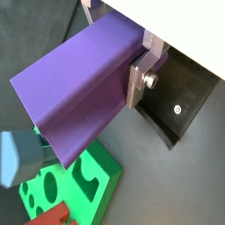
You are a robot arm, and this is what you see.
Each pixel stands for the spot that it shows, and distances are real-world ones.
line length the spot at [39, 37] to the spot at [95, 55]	0.32 meters
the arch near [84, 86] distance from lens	0.09 meters
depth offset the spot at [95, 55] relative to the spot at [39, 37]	-0.25 meters
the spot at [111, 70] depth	0.11 meters
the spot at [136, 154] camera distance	0.26 meters
